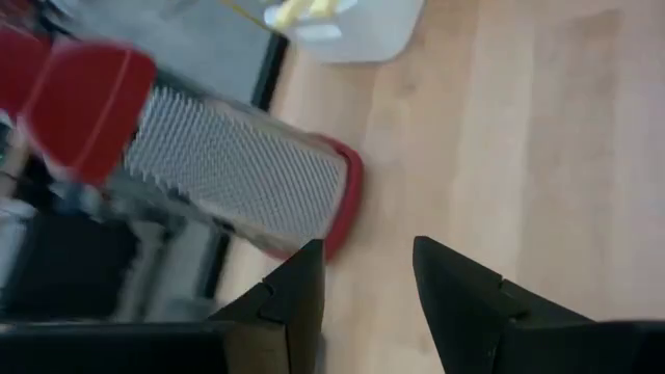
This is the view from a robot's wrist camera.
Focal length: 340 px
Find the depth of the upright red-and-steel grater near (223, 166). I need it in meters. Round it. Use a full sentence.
The range from the camera to the upright red-and-steel grater near (223, 166) is 0.21 meters.
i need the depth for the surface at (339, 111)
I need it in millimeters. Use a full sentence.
The depth of the surface at (339, 111) is 352 millimeters.
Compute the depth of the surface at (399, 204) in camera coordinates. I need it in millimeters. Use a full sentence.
The estimated depth of the surface at (399, 204) from the camera is 274 millimeters.
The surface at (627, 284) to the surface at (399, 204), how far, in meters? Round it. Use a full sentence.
The straight-line distance between the surface at (627, 284) and the surface at (399, 204) is 0.15 meters.
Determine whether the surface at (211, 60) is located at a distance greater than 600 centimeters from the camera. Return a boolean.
False
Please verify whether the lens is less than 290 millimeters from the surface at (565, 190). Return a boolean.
True
